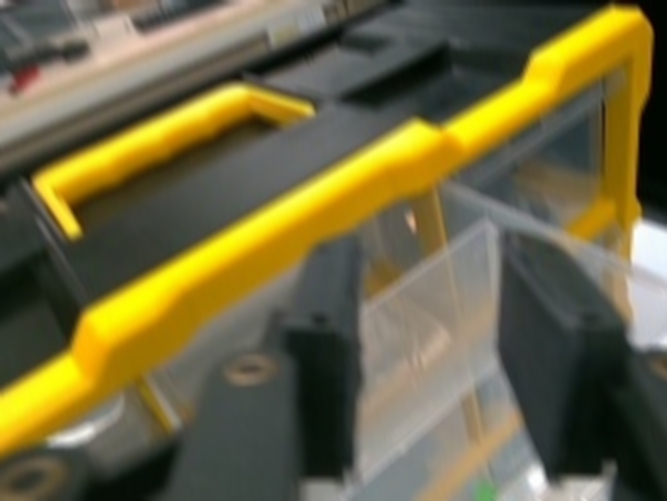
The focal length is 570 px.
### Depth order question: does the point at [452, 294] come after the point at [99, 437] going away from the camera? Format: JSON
{"value": true}

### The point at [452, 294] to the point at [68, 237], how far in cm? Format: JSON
{"value_cm": 13.4}

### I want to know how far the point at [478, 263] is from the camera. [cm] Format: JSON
{"value_cm": 18.8}

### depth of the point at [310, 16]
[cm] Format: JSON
{"value_cm": 134.1}

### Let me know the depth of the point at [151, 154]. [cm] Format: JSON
{"value_cm": 26.7}

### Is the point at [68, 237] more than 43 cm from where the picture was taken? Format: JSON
{"value": false}

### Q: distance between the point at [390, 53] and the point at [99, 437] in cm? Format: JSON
{"value_cm": 20.5}

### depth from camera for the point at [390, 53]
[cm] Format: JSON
{"value_cm": 26.9}

